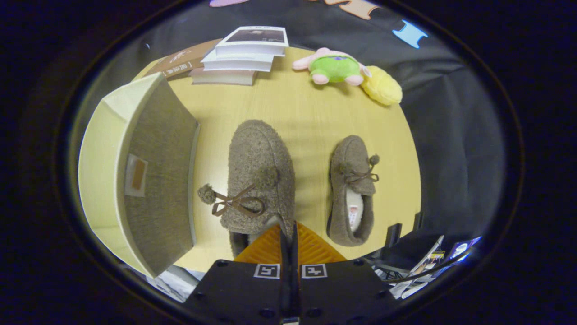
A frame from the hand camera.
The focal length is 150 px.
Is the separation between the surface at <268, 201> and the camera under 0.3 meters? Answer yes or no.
yes
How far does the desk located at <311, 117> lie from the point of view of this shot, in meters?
approx. 0.319 meters
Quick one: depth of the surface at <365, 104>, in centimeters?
approx. 39.0 centimeters
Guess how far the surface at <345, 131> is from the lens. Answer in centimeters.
approx. 33.5 centimeters
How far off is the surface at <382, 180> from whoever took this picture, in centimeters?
approx. 32.9 centimeters
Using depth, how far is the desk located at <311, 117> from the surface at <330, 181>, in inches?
approx. 6.7 inches
